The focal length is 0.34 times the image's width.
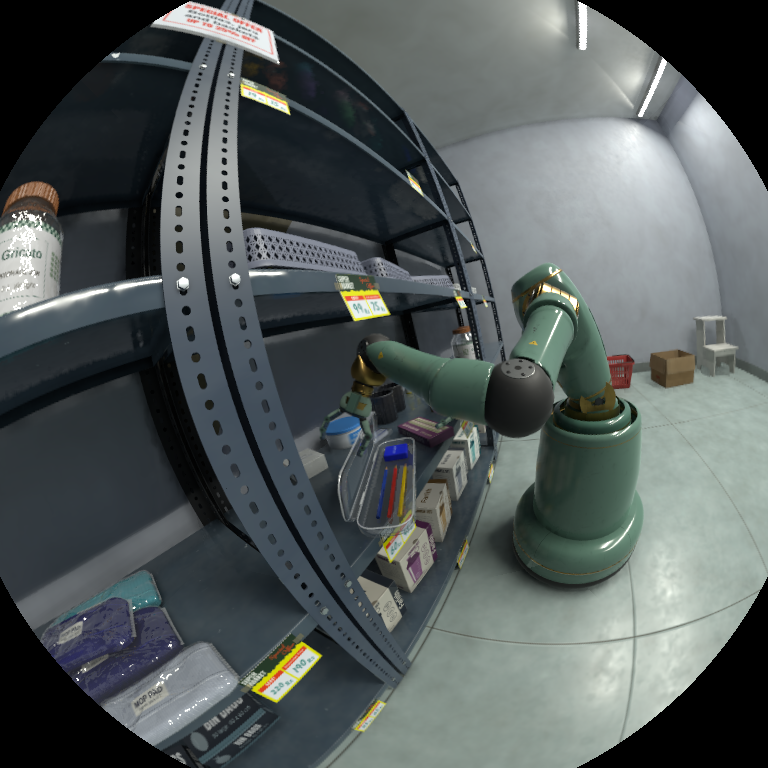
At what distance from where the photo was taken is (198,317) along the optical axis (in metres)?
0.178

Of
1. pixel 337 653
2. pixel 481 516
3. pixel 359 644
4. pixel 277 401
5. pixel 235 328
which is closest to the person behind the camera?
pixel 235 328

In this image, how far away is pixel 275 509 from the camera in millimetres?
223

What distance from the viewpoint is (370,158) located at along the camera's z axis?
20.38 inches

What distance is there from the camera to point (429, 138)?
1.775m

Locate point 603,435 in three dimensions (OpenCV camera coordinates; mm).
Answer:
(491, 115, 425)

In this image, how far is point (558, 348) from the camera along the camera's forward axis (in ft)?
0.917

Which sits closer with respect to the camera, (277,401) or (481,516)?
(277,401)

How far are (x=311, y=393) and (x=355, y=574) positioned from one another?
1.994ft

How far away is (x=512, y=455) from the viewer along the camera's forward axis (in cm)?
129.6

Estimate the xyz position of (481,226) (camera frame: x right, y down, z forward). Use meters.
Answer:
(0.963, -1.556, 2.107)

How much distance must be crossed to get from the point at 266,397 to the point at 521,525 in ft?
2.620

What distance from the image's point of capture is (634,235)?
1315 millimetres

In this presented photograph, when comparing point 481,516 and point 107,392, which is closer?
point 107,392

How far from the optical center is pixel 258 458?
0.229 metres

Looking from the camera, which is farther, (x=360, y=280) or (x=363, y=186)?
(x=363, y=186)

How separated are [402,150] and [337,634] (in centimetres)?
165.0

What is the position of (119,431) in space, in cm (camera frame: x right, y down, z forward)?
(-54.9, 9.9, 32.9)

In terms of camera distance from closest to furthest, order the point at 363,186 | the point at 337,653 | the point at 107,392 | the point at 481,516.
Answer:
1. the point at 107,392
2. the point at 337,653
3. the point at 363,186
4. the point at 481,516

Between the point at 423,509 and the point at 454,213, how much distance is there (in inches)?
86.23

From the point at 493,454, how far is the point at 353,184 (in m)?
1.342

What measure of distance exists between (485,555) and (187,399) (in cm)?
96.6

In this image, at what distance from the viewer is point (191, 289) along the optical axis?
0.562 ft
